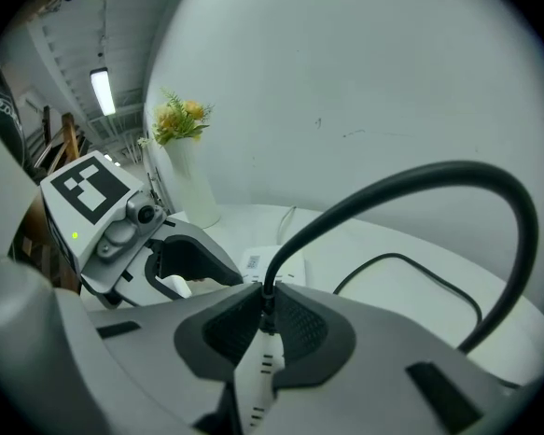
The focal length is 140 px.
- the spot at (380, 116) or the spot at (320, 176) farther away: spot at (320, 176)
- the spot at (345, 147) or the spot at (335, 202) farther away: spot at (335, 202)
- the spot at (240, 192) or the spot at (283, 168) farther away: spot at (240, 192)
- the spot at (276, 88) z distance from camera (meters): 0.287
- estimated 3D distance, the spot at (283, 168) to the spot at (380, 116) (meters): 0.271
